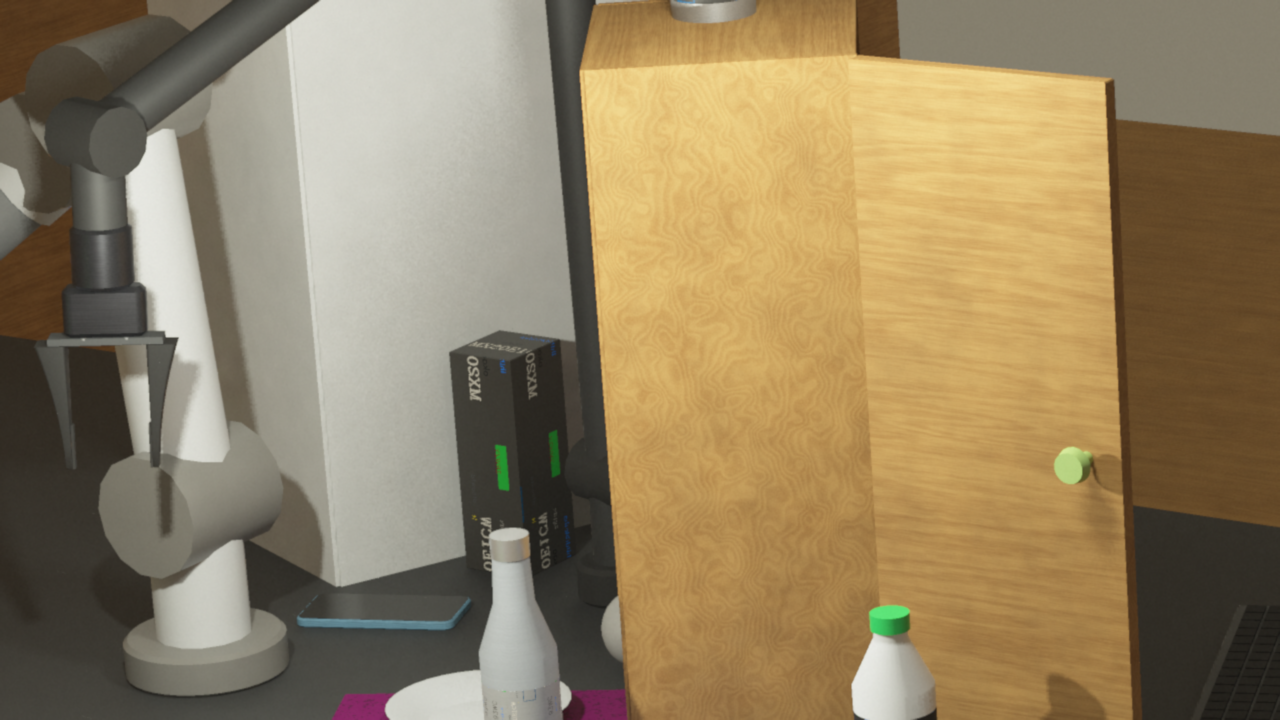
> between the bottle at (893, 672) and the box at (512, 446) which is further from camera
the box
> Between the spot at (1242, 331) and the spot at (195, 660), what's closest to the camera?
the spot at (195, 660)
> How much distance separates the camera from the phone at (384, 611)?
14.8 ft
> At what distance from the camera does the spot at (479, 699) appear?
14.0 ft
